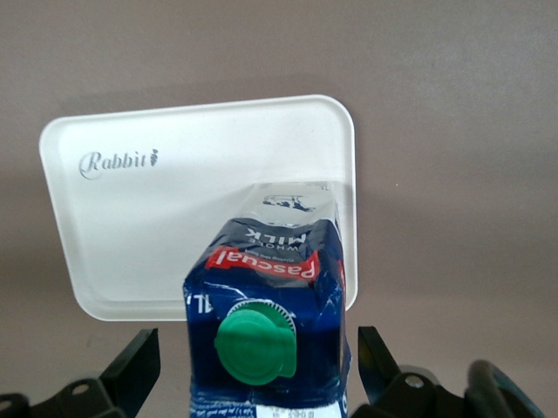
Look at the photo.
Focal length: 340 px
<question>Depth of the surface at [413, 158] from the viewer? In mm, please.</question>
<answer>308 mm</answer>
<question>Please determine how far apart the surface at [511, 216] and the surface at [212, 219] are. In mm, please.</question>
<answer>284 mm</answer>
<question>Need depth of the surface at [191, 320] from the camera. In mm, please.</question>
<answer>145 mm</answer>
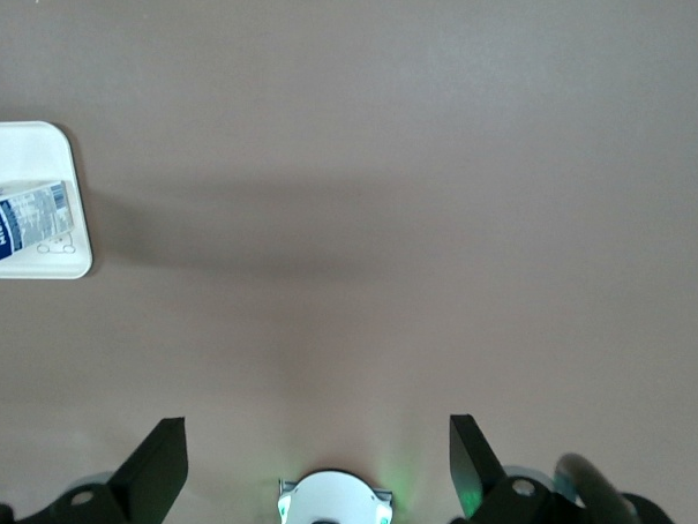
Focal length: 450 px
<question>Depth of the surface at [46, 60] from the viewer? In mm, please.</question>
<answer>561 mm</answer>
<question>Please determine how far apart the surface at [317, 260] and the surface at [220, 404] are. In mm, please.</question>
<answer>290 mm</answer>
<question>Need depth of the surface at [220, 404] from the camera. In mm, please.</question>
<answer>698 mm</answer>
